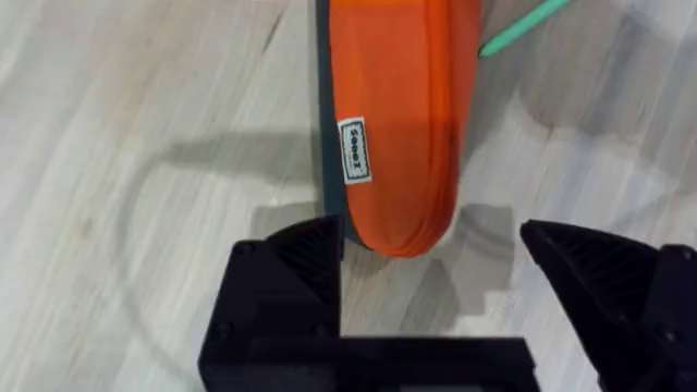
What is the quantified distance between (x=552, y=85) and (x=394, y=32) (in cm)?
16.1

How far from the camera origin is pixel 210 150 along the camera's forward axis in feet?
0.872

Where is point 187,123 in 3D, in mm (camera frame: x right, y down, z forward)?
(-106, -51, 265)

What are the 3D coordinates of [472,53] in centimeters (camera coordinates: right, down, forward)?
(6.8, -7.9, 21.3)

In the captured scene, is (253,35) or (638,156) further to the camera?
(638,156)

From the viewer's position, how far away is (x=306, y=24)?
0.278 m

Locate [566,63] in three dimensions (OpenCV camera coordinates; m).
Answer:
(0.166, -0.102, 0.297)

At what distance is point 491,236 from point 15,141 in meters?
0.323

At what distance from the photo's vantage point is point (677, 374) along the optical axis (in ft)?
0.342

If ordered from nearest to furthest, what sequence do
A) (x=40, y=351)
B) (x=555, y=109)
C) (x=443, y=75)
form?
(x=443, y=75), (x=40, y=351), (x=555, y=109)

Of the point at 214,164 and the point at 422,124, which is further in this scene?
the point at 214,164

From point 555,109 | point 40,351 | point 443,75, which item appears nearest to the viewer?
point 443,75

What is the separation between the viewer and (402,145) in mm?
199

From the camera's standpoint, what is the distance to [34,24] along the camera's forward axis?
259 mm

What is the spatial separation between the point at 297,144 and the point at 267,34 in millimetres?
79

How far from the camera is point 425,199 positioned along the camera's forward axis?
0.193 m

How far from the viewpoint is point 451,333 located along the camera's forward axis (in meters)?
0.280

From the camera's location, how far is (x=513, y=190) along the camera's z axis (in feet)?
0.947

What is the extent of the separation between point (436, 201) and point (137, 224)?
191 mm

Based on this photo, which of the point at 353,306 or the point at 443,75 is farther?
the point at 353,306

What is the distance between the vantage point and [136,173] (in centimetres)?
26.0

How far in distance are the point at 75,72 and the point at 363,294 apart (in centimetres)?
24.1

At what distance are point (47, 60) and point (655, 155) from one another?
43.7 cm
